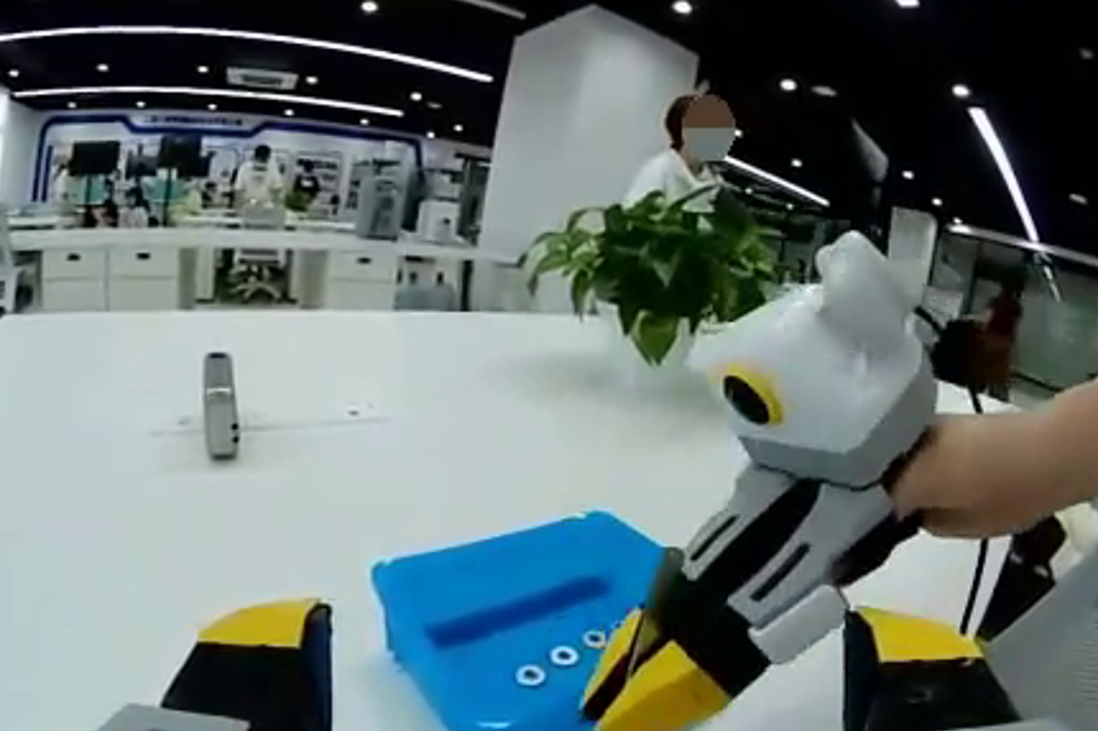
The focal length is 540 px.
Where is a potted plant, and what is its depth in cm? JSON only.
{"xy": [670, 264], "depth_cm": 70.6}
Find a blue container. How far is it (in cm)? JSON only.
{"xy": [481, 609], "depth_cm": 28.6}
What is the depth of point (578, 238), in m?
0.816
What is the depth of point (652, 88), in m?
3.124
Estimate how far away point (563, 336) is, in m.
1.122
